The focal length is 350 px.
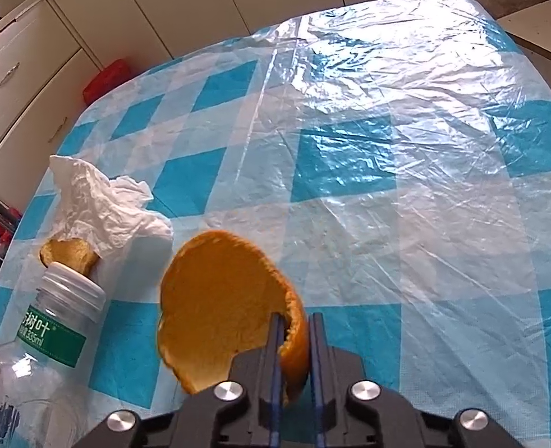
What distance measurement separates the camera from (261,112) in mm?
235

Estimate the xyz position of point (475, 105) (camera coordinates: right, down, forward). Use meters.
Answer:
(0.111, -0.069, 0.163)

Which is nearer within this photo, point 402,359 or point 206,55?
point 402,359

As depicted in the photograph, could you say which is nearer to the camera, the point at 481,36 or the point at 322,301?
the point at 322,301

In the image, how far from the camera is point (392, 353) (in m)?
0.114

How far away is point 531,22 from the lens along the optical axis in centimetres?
43.9

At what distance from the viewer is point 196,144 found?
9.69 inches

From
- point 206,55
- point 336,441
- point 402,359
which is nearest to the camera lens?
point 336,441

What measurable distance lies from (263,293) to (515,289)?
0.310ft

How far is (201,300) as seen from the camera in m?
0.129

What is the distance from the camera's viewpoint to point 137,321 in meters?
0.174

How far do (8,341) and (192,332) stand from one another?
0.227m

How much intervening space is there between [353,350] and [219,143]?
0.168 metres

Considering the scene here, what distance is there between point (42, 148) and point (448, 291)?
4.690 feet

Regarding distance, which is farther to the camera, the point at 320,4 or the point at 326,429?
the point at 320,4

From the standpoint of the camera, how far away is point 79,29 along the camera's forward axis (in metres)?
1.157

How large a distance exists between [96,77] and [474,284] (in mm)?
1595

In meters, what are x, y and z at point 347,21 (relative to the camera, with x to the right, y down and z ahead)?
(0.062, -0.187, 0.273)

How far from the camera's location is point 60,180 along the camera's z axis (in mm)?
233

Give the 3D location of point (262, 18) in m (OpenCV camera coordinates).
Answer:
(-0.058, -0.741, 1.086)

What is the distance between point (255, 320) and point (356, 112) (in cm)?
13.9

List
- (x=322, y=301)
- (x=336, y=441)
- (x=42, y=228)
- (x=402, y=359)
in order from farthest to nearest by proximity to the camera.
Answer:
(x=42, y=228)
(x=322, y=301)
(x=402, y=359)
(x=336, y=441)

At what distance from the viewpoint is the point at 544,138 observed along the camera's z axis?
0.435ft
